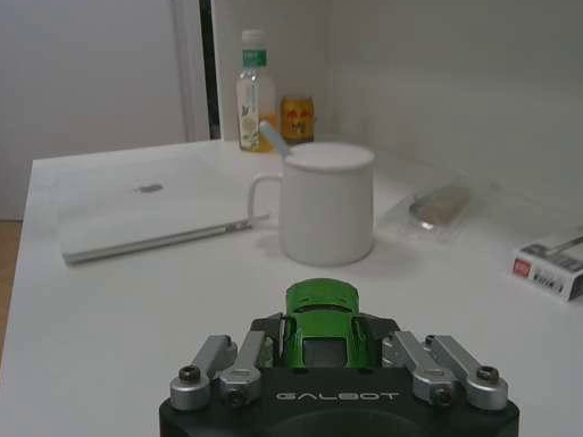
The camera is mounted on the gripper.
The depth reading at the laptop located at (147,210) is 51.4 cm.
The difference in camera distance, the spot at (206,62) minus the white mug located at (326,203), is 189.8 cm.
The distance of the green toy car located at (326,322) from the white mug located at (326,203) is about 20.3 cm.
